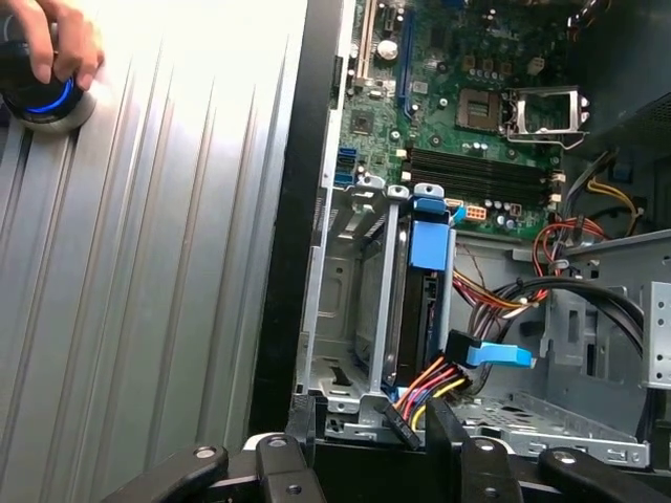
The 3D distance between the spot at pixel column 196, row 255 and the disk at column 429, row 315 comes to 23.4 centimeters.
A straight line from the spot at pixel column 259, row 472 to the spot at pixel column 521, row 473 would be 6.5 centimeters long.
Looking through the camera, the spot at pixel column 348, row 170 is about 37.8 centimeters away.
